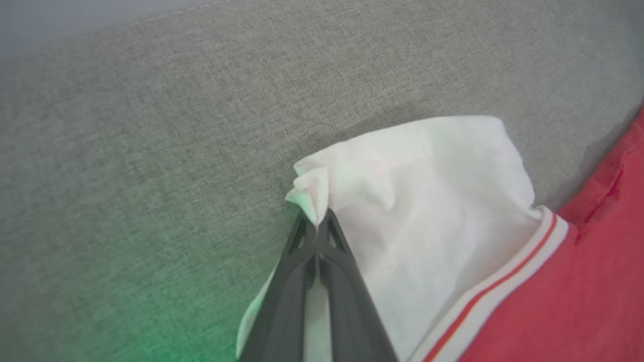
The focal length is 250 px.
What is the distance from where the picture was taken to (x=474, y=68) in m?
0.134

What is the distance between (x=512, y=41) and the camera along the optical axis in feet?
0.483

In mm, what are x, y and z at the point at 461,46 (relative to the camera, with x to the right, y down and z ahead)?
(78, -81, 133)

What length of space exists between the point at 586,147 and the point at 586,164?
1.3 cm

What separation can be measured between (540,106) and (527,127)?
0.022m

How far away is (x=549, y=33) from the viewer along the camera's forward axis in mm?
164

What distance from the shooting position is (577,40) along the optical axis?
17.9 cm

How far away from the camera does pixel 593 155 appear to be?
0.164 metres

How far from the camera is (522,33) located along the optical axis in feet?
0.500

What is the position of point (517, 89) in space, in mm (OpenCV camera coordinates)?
(118, -62, 143)

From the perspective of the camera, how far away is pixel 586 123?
165 mm

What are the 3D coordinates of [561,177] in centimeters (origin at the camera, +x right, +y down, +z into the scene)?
(15.1, -0.9, 14.8)

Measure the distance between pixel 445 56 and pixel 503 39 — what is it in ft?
0.175

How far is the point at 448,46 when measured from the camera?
0.428 ft

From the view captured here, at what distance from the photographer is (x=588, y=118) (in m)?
0.167
